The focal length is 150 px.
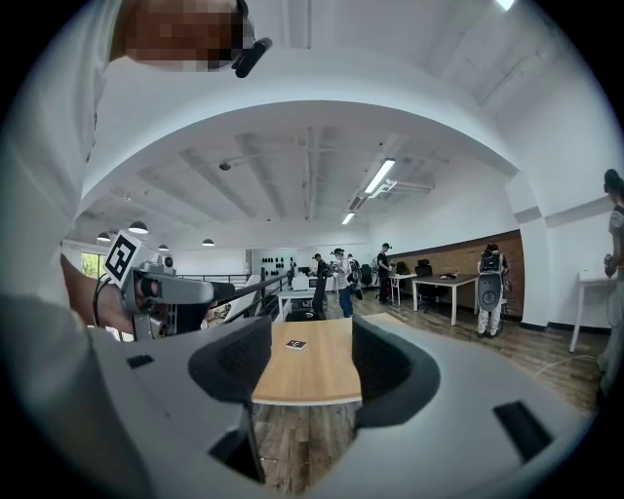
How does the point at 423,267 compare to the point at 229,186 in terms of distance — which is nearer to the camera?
the point at 423,267

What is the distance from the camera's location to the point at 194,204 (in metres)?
4.347

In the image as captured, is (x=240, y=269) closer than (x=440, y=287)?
No

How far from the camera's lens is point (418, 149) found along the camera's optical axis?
2.150 m

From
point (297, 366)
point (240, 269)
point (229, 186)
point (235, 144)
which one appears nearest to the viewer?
point (297, 366)

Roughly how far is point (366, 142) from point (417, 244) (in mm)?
2992

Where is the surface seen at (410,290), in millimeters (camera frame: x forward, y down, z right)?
(3971, 1347, 3131)

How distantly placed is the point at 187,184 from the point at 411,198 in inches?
257.50

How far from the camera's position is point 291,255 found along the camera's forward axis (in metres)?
6.092

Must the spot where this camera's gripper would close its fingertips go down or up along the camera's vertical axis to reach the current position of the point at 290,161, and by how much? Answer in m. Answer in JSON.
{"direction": "up", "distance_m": 2.058}

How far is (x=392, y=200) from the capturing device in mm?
4286

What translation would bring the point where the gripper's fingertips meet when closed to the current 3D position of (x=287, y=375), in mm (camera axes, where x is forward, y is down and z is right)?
(384, 477, -90)

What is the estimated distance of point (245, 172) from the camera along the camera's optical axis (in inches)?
137.32

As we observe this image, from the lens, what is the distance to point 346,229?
6.214m

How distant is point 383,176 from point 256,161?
9.273 feet

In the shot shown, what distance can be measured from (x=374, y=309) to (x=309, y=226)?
408.3cm

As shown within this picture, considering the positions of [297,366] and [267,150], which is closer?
[297,366]

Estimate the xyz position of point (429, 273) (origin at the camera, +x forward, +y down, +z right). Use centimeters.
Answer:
(298.3, 62.3, 289.6)

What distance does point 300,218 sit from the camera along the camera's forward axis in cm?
622.0

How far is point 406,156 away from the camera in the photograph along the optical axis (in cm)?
206.5

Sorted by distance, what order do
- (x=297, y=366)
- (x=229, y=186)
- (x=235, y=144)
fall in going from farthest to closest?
(x=229, y=186)
(x=235, y=144)
(x=297, y=366)

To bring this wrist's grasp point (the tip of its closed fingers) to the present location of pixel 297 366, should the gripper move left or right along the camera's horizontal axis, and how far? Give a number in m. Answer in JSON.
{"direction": "left", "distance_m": 0.050}

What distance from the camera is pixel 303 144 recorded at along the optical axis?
2503mm

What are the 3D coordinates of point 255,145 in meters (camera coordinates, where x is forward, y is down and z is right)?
(2.550, -2.093, -1.118)

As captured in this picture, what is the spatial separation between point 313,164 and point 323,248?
12.009 feet

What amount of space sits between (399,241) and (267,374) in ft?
16.749

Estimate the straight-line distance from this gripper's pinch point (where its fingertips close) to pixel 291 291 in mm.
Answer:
2780
